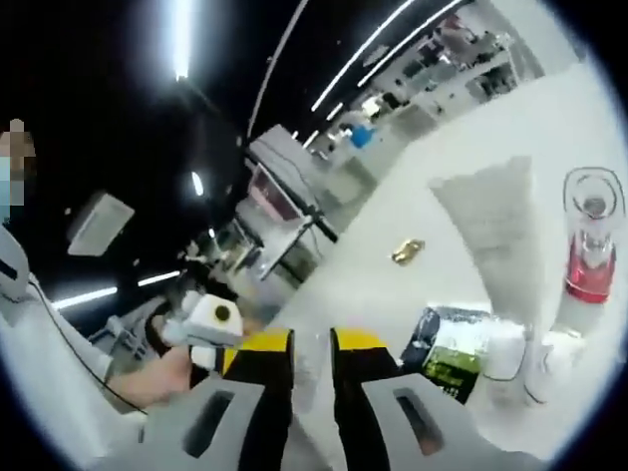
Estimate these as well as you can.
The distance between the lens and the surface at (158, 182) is 254.6 centimeters.
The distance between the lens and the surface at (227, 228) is 440.2 centimeters.
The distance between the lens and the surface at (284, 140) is 401.3 centimeters.
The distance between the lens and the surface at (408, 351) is 22.0 centimeters.
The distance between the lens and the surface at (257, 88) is 287.4 centimeters.
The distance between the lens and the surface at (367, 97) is 381.4 centimeters.
